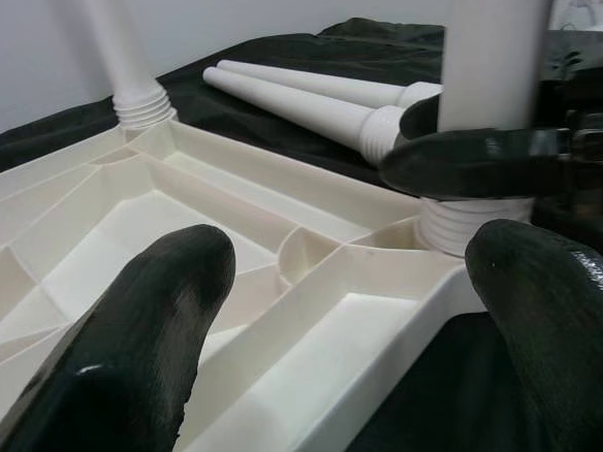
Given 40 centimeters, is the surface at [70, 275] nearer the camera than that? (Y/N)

Y.

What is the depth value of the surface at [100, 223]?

30.7 centimeters.

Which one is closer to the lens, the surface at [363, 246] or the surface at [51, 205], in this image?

The surface at [363, 246].

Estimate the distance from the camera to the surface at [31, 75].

49.2 centimeters.

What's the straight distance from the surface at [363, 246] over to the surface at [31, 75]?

48.5 centimeters.

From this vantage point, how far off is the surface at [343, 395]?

14.3 centimeters.

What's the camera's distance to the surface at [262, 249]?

24.9 centimeters.

